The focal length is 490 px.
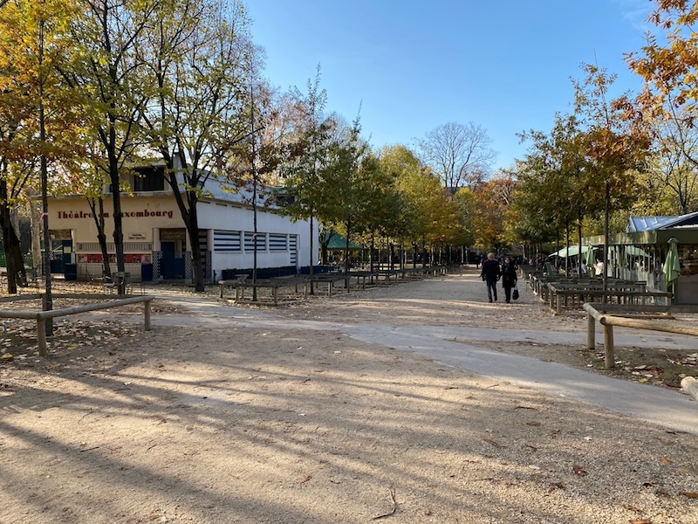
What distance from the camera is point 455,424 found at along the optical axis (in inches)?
176

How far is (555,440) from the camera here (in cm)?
411

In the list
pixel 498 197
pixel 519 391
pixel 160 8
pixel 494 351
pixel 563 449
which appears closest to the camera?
pixel 563 449

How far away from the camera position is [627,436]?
421cm

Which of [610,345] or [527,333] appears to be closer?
[610,345]

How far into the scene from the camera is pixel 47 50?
9383 millimetres

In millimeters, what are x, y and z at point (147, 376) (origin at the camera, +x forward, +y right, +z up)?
(6430, -2645, -1502)

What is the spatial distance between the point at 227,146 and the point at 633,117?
1334 cm

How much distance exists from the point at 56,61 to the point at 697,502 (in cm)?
1133

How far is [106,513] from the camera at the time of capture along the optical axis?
3.00 meters

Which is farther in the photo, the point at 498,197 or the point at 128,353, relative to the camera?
the point at 498,197

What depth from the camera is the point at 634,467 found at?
359cm

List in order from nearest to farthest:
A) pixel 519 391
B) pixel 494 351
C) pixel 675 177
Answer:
pixel 519 391
pixel 494 351
pixel 675 177

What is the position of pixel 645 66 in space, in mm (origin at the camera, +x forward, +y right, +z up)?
(8727, 5264, 3466)

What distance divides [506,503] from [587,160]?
13.4 metres

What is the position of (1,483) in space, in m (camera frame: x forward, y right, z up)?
(3.40, -2.41, -1.53)

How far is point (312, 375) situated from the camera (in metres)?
6.37

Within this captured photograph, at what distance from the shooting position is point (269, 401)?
207 inches

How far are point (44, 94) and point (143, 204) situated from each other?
17.1m

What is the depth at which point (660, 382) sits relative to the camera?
6.05 meters

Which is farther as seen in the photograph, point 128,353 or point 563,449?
point 128,353

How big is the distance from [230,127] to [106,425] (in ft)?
49.2

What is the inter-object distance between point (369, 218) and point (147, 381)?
20.5 meters
